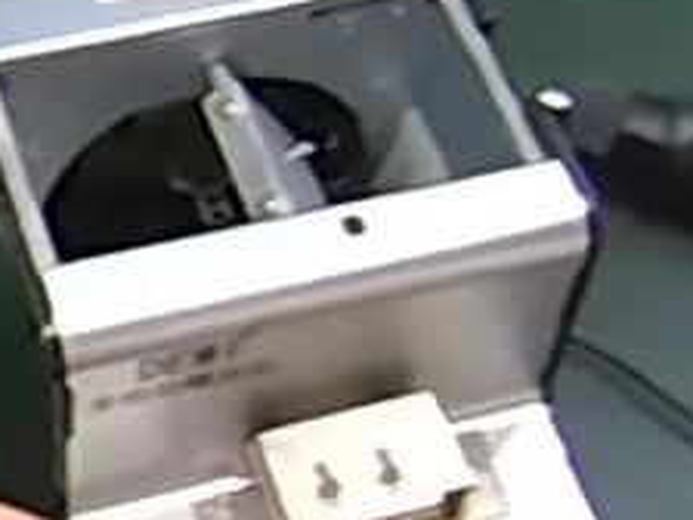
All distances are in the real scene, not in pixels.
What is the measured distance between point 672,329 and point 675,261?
0.028m

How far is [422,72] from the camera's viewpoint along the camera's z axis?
50.3 centimetres

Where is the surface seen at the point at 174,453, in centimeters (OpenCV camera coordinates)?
(-4.1, 4.6, 46.2)

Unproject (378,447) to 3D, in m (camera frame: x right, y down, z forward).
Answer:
(0.007, 0.043, 0.445)

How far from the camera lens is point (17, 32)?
0.445m

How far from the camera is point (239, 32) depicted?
47.0 cm

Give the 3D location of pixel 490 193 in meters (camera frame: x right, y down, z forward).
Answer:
(0.032, -0.015, 0.445)

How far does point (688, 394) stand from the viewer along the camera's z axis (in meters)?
0.588

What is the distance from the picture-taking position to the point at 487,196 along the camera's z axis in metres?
0.445

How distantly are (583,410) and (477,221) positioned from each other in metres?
0.152

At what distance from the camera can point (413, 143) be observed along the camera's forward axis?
509mm

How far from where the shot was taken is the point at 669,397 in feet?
1.926

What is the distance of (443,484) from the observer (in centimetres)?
44.4

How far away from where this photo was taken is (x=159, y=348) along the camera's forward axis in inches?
16.45

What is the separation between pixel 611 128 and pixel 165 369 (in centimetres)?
24.4
